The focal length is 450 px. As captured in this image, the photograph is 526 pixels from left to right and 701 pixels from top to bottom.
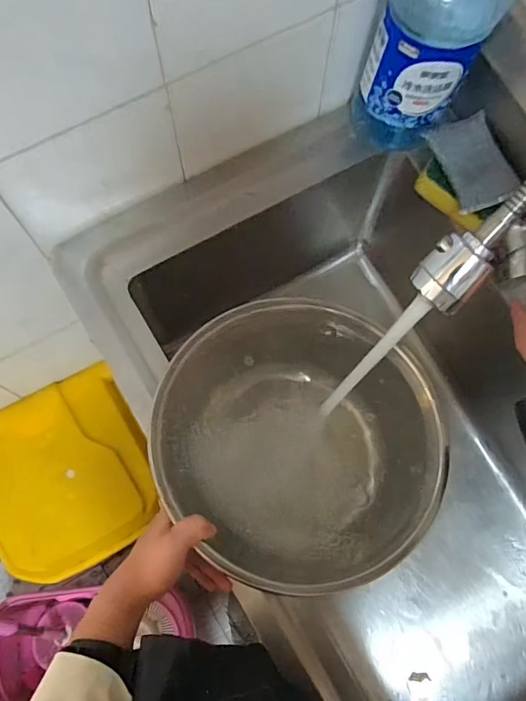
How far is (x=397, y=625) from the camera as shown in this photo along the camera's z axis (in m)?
0.627

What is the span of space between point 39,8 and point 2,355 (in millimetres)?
498

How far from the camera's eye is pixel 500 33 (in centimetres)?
60.6

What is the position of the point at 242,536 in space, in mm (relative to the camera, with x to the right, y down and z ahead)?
(-19, 191, 418)

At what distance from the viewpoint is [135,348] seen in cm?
55.5

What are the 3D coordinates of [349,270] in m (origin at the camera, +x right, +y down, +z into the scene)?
(0.173, -0.129, 0.945)

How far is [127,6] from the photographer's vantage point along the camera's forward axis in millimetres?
459

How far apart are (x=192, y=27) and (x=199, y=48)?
0.92 inches

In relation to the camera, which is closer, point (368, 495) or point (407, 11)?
point (368, 495)

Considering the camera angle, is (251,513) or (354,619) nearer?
(251,513)

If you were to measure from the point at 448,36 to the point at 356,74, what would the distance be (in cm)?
14.7

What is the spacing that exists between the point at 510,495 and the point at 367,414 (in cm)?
38.5

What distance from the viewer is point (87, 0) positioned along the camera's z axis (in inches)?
17.28

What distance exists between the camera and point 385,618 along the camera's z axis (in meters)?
0.631

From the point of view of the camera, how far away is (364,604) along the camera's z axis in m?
0.639

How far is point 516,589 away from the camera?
0.649m

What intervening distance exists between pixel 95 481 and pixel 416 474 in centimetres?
61.0

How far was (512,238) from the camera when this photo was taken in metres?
0.580

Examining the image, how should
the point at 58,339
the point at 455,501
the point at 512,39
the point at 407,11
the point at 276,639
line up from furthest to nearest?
the point at 58,339
the point at 455,501
the point at 512,39
the point at 407,11
the point at 276,639

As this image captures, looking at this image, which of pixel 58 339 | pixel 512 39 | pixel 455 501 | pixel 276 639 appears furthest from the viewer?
pixel 58 339

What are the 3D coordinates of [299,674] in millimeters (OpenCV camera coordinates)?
(40, 352, 412)

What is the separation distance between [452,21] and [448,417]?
0.502 m

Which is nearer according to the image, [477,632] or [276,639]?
[276,639]
